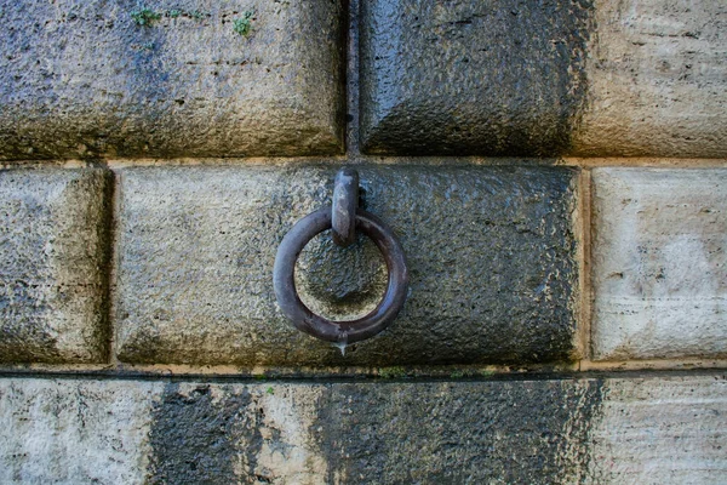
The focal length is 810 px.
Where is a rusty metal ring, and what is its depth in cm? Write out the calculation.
Location: (320, 321)
Edges: (274, 266), (405, 294)
Size in the image = √((405 - 274)² + (294 - 266)²) = 134 px
Physical size ≈ 17.3 cm
Distance from the camera = focal length · physical size / size in the image = 810 · 17.3 / 134 = 104.6 cm
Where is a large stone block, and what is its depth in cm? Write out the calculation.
Location: (436, 223)
Edges: (120, 267), (574, 263)
Size in the image = √((574 - 120)² + (267 - 263)²) = 454 px
Physical size ≈ 64.6 cm
Distance from the camera = focal length · physical size / size in the image = 810 · 64.6 / 454 = 115.3 cm
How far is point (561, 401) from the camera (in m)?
1.152
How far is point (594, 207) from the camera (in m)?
1.172
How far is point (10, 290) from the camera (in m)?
1.172
